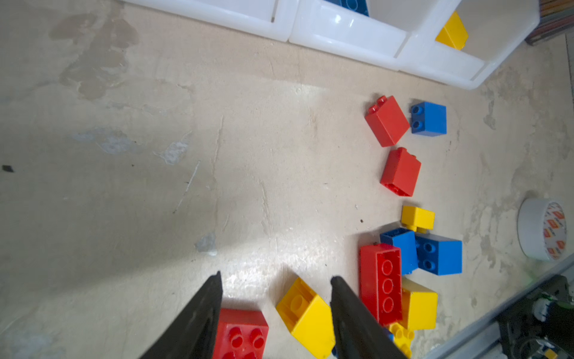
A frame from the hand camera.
If the photo were rotated 90 degrees clockwise, which would be further right: the yellow brick at <419, 298> or the blue lego at <427, 112>?
Answer: the blue lego
Sliding a ruler held flat across the picture from its top edge downward, which of the blue brick at <399, 237> or the yellow brick at <419, 298> does the ruler reach first?
Answer: the blue brick
